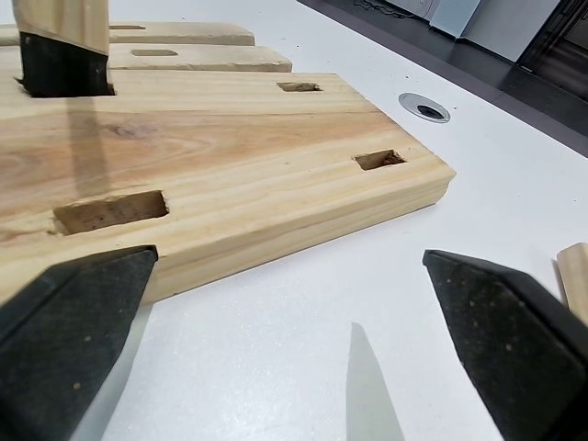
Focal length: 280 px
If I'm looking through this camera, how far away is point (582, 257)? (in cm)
I'd estimate 16.1 cm.
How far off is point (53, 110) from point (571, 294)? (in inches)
approx 11.5 in
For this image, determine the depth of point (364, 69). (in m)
The camera is 0.338 m from point (364, 69).
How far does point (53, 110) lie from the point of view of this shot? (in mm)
133 mm or so.
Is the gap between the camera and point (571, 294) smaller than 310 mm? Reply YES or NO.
YES.
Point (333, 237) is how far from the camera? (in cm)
Point (333, 237) sits about 15.2 cm away.
